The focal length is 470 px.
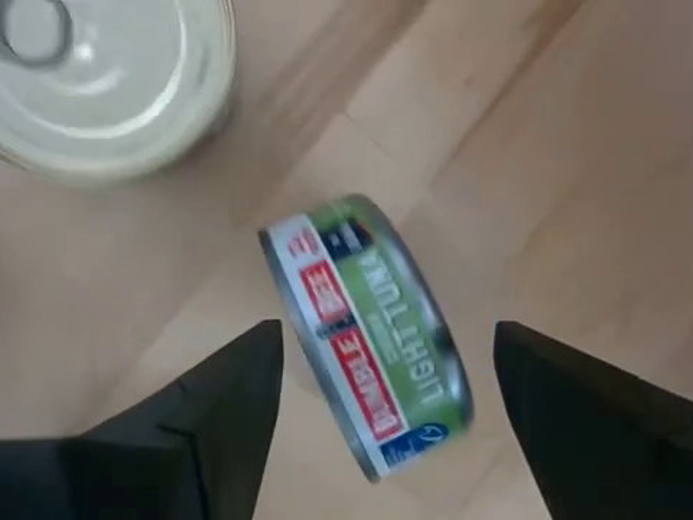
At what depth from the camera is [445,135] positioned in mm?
187

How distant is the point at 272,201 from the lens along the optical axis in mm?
181

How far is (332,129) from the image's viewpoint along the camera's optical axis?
0.181 m

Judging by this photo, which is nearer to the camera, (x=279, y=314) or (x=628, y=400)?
(x=628, y=400)

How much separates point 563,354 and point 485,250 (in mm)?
109

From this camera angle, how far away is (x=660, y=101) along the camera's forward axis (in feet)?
0.648

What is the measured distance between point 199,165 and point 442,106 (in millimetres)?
97

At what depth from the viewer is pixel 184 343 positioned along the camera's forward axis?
0.183 meters

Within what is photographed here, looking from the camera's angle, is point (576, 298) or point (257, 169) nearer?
point (257, 169)

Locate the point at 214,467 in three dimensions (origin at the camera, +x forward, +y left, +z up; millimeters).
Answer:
(63, 18, -28)

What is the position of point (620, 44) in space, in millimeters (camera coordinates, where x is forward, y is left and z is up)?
(192, -113, 90)

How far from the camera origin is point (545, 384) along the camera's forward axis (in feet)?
0.264

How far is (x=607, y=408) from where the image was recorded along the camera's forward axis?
67mm

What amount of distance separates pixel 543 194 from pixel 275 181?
0.368 ft

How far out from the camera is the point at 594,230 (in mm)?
202

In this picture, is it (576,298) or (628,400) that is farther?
(576,298)

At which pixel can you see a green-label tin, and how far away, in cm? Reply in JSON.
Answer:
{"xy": [373, 340], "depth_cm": 11.0}

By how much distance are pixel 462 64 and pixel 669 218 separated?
11.7 cm
